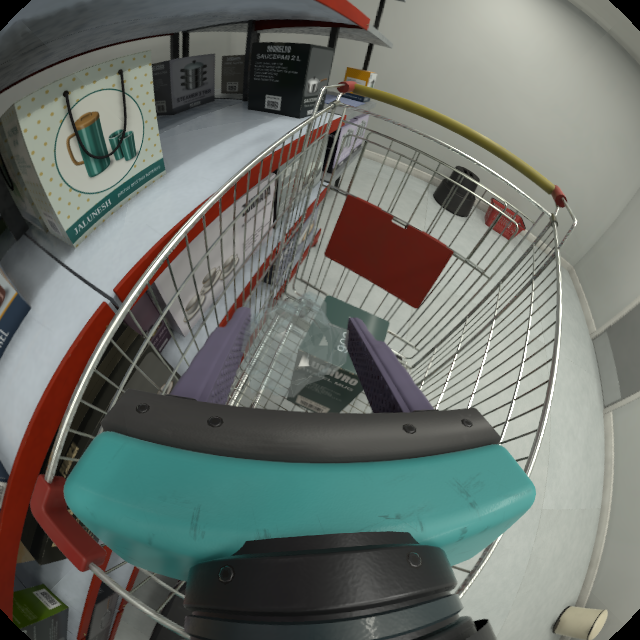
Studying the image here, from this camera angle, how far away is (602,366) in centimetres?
140.4

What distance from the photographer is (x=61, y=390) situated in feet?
0.670

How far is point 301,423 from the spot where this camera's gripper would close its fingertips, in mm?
139

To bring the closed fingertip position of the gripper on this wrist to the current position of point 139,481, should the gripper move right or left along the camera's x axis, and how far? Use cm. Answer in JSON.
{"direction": "left", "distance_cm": 2.3}

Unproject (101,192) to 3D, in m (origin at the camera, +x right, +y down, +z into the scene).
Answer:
(-0.395, -0.231, 0.311)

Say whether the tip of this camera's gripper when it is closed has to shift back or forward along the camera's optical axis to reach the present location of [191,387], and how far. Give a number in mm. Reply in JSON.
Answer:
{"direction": "back", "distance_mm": 114}

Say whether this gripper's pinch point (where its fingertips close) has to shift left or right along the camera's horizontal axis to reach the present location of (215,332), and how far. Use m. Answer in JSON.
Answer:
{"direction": "left", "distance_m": 0.045}

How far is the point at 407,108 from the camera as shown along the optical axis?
434mm

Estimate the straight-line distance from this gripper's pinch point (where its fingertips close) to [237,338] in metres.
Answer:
0.067

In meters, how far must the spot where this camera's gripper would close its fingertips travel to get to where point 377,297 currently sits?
1.229

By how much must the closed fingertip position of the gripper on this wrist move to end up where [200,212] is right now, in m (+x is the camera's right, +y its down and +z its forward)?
(-0.113, -0.122, 0.037)

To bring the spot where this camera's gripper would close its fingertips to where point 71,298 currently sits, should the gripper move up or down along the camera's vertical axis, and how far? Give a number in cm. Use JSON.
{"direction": "up", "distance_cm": 3.7}

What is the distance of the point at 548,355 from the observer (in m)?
1.406

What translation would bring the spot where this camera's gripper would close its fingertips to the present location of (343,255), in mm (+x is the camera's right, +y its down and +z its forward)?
(73, -159, 396)

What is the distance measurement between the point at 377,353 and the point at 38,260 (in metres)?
0.610

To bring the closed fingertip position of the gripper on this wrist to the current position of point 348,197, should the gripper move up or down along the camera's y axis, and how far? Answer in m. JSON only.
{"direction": "up", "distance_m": 0.277}

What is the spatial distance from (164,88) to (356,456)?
1.294m

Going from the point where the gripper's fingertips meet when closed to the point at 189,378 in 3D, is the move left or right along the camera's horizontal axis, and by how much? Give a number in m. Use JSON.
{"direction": "left", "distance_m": 0.038}

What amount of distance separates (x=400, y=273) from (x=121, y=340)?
1.960 feet

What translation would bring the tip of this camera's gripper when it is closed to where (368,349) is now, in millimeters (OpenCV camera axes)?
(46, 13, -54)
